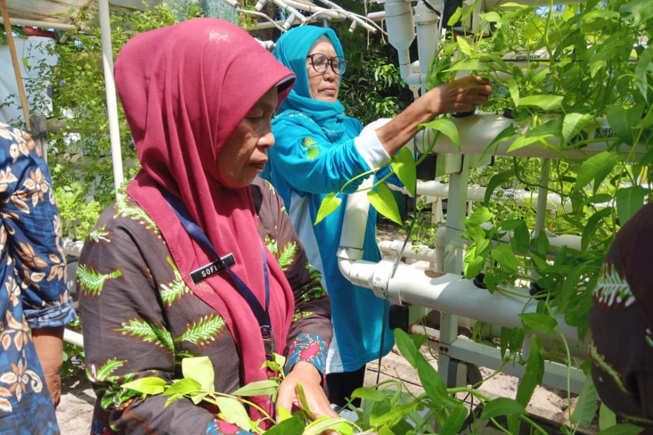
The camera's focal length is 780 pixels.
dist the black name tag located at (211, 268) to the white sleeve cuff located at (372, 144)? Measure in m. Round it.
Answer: around 0.5 metres
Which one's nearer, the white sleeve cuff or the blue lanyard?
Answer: the blue lanyard
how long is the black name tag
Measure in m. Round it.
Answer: around 0.1 metres
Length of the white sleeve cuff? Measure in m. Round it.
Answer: around 0.1 metres
